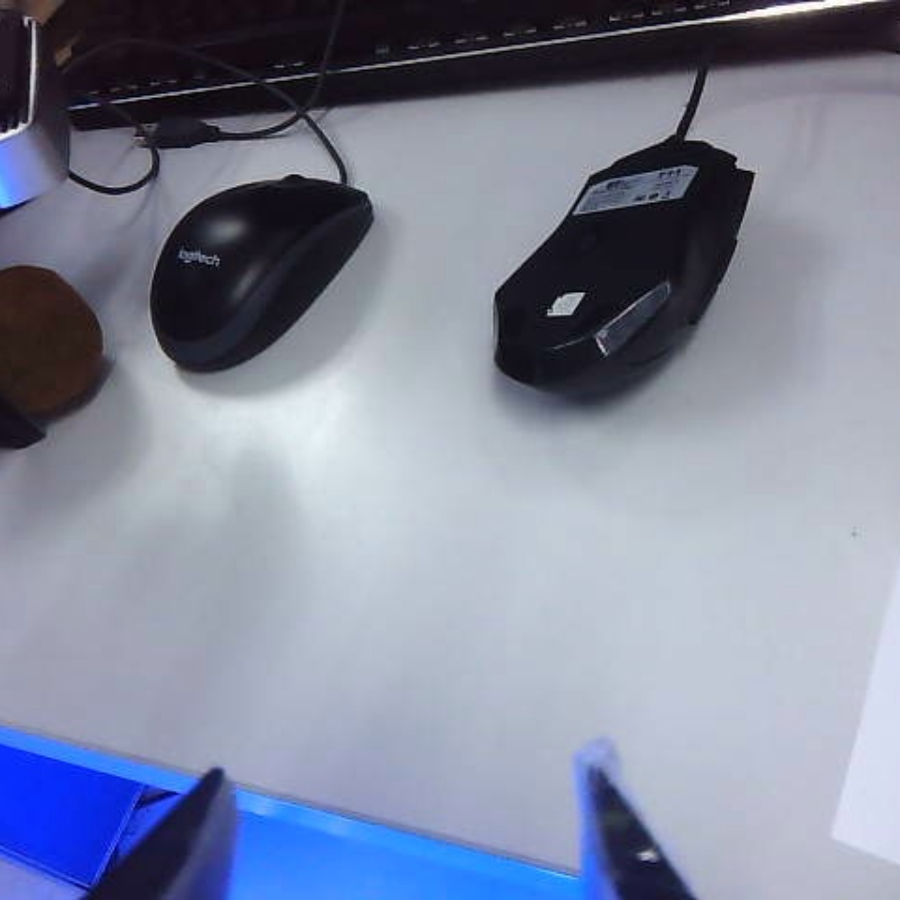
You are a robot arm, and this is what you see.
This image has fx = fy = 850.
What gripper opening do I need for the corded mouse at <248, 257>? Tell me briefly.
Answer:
To grasp the corded mouse at <248, 257>, the gripper must open about 5.9 centimetres.
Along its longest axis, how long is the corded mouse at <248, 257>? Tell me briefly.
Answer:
The maximum extent of the corded mouse at <248, 257> is roughly 9.4 centimetres.
